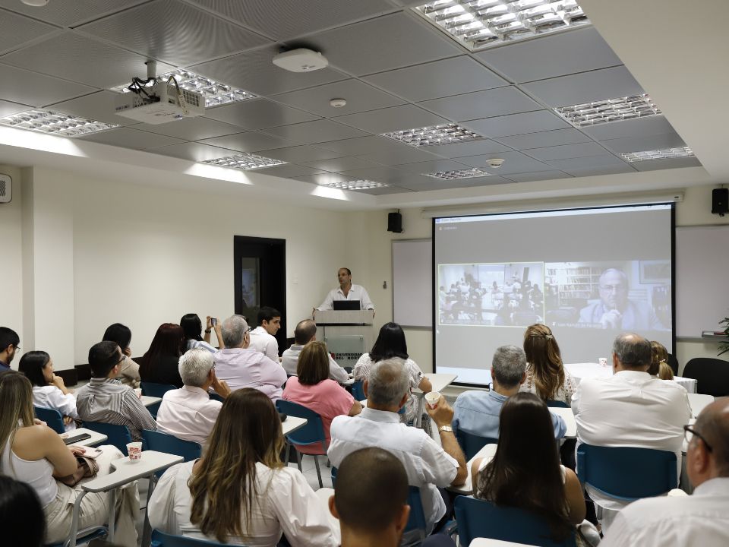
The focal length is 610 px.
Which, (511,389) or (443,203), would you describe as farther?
(443,203)

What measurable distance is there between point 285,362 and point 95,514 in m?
3.11

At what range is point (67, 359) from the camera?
572 centimetres

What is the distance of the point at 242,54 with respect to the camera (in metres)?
3.21

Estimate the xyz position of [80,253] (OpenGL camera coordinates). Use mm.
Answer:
(-2874, 204, -6017)

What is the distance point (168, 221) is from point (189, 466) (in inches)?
209

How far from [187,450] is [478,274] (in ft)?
21.2

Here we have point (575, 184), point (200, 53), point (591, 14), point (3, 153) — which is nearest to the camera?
point (591, 14)

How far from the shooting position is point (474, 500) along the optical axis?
2.17 meters

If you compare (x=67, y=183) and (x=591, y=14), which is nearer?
(x=591, y=14)

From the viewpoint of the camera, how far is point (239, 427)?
6.83ft

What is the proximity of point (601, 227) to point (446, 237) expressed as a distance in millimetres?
2160

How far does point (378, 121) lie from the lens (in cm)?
472

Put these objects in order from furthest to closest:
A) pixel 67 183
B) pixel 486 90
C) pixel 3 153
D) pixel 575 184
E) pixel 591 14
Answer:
pixel 575 184 → pixel 67 183 → pixel 3 153 → pixel 486 90 → pixel 591 14

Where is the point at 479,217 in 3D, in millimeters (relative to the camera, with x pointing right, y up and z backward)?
(1669, 814, -9008)

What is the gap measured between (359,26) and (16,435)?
7.73ft

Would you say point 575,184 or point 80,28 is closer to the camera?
point 80,28

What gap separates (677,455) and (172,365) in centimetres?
359

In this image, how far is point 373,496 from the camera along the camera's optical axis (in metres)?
1.58

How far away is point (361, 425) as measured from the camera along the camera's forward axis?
2666 millimetres

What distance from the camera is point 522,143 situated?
222 inches

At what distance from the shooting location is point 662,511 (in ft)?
4.91

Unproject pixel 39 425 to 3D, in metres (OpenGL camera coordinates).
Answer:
(-1.39, -0.65, -2.53)
